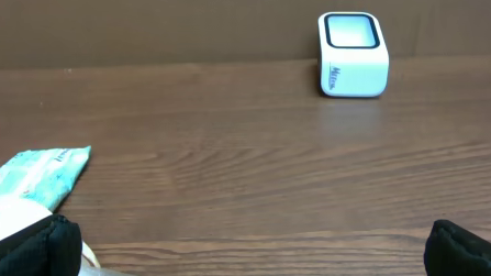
Q: would 0.1 metres of forward travel leave the gripper short of the teal packet at (38, 175)
A: Yes.
Q: Is the teal packet at (38, 175) on the gripper's right or left side?
A: Left.
